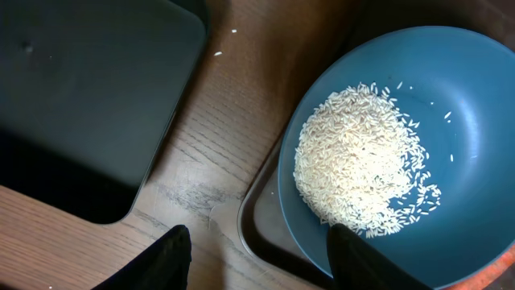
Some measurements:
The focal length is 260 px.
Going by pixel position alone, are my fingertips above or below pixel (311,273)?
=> above
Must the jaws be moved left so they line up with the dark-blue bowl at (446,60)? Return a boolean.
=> false
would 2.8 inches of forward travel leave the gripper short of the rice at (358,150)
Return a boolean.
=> true
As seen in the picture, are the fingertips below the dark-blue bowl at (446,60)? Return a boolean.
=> true
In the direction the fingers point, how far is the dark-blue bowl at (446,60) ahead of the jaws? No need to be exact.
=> 5 inches
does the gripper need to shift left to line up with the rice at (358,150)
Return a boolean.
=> false
